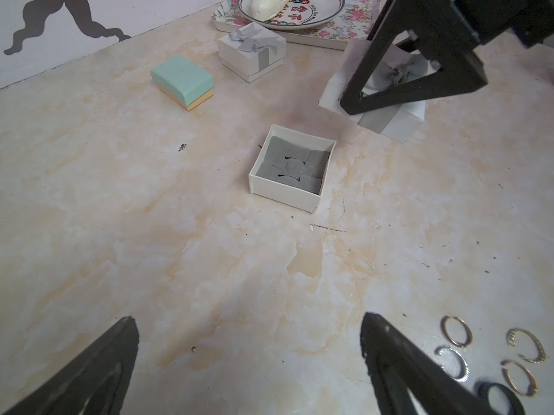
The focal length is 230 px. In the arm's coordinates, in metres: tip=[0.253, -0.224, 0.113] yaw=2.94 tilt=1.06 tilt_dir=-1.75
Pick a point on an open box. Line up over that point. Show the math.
Open box: at (286, 196)
Spot straight below the gripper: (252, 346)
Error right in the image ~ 0.037 m
Error up in the image ~ 0.124 m
Image right, in the arm's axes = (cos(yaw), sin(yaw)) = (cos(2.94), sin(2.94)) = (-0.980, 0.200)
Image up, in the arm's axes = (-sin(yaw), cos(yaw)) = (-0.200, -0.980)
Move = error right * image right + error up * image up = 0.037 * (-0.980, 0.200) + 0.124 * (-0.200, -0.980) = (-0.061, -0.114) m
Target = tip + move = (0.253, -0.224) + (-0.061, -0.114) = (0.192, -0.338) m
Length of the move = sqrt((-0.061)**2 + (-0.114)**2) = 0.129 m
Lined up to begin with (within 0.02 m)? 0.129 >= 0.02, so no
